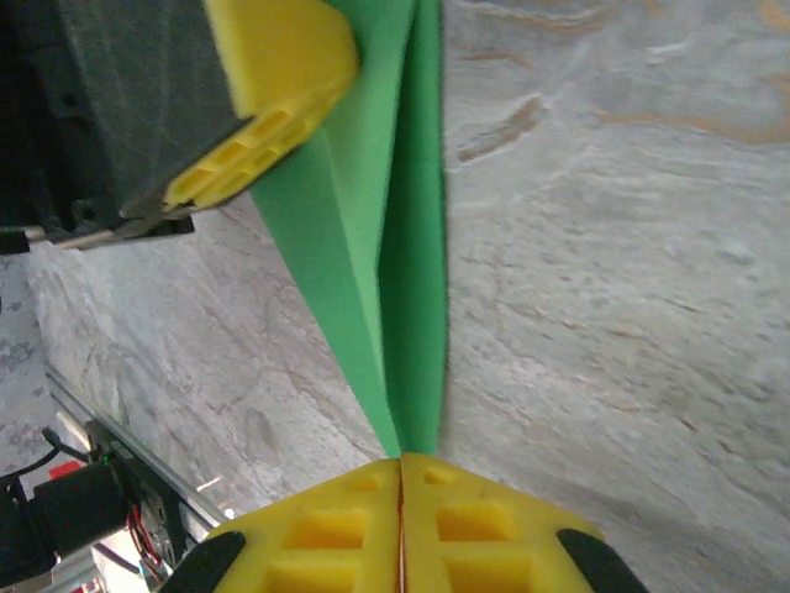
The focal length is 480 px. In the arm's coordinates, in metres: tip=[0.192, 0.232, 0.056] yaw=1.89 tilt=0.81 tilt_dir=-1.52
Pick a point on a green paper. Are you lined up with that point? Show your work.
Green paper: pixel (352, 206)
Spot straight below the gripper: (520, 404)
Error right in the image ≈ -0.054 m
Error up in the image ≈ 0.048 m
Image right, in the arm's axes = (cos(yaw), sin(yaw)) = (cos(1.89), sin(1.89)) = (-0.314, 0.949)
Image up, in the arm's axes = (-sin(yaw), cos(yaw)) = (-0.949, -0.314)
Move = error right × image right + error up × image up = -0.054 × (-0.314, 0.949) + 0.048 × (-0.949, -0.314) = (-0.029, -0.066) m
New position = tip + move = (0.192, 0.232) + (-0.029, -0.066) = (0.163, 0.166) m
Distance to move = √((-0.029)² + (-0.066)²) = 0.072 m
Lined up (within 0.02 m)? 0.072 ≥ 0.02, so no
